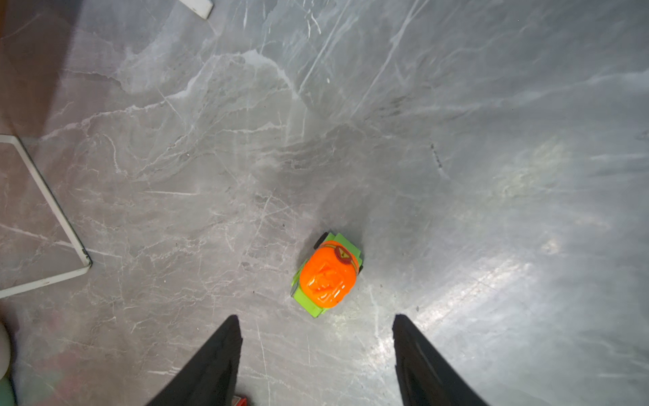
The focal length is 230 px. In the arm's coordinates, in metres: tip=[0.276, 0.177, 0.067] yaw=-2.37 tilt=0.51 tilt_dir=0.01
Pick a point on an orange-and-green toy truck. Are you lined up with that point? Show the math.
Orange-and-green toy truck: pixel (325, 276)
Where the gripper would land: (336, 298)
Offset right in the image: about -0.006 m
Offset up in the image: about 0.009 m
Image right, in the arm's axes = (cos(yaw), sin(yaw)) = (cos(-2.37), sin(-2.37)) = (-0.717, -0.697)
Image up, in the arm's axes = (-sin(yaw), cos(yaw)) = (0.697, -0.717)
Move = offset right * image right + offset up * image up = -0.006 * (-0.717, -0.697) + 0.009 * (0.697, -0.717) = (0.011, -0.002) m
New position = tip + move = (0.276, 0.177) + (0.011, -0.002) = (0.287, 0.175) m
Distance to move = sqrt(0.011^2 + (-0.002)^2) = 0.011 m
Lined up (within 0.02 m)? 0.011 < 0.02, so yes
